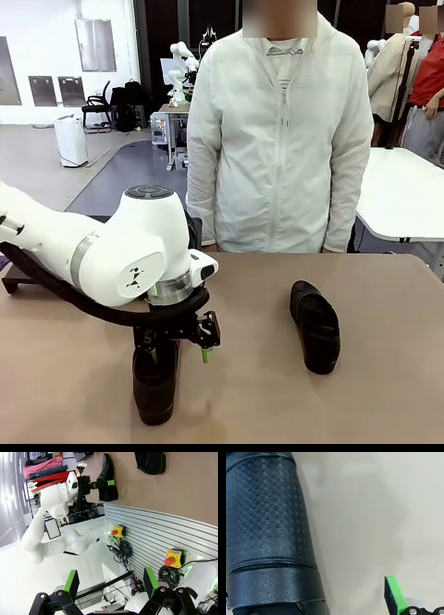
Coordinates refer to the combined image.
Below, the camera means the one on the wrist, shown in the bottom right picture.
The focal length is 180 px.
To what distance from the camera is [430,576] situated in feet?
0.707

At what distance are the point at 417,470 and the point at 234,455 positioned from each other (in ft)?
0.556

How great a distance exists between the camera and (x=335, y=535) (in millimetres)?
184

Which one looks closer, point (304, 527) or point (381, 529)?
point (304, 527)

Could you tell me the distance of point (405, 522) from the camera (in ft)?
0.611

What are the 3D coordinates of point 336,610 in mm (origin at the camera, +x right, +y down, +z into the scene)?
(2, 97, 217)

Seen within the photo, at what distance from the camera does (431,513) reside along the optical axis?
7.32 inches

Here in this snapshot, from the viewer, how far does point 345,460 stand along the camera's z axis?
0.161 metres

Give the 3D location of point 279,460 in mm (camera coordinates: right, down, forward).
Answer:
(-41, -54, 123)

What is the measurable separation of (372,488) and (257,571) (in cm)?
12.6

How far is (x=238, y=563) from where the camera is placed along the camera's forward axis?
0.355 ft

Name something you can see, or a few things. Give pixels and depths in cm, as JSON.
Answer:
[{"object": "shoe", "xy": [263, 525], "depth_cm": 11.3}]

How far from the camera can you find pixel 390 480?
0.170 meters

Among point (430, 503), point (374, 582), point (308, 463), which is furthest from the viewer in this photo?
point (374, 582)

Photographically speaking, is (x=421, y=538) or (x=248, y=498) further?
(x=421, y=538)

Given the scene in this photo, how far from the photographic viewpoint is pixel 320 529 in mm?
180

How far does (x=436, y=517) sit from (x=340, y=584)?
0.441ft

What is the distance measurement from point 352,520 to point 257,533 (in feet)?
0.319
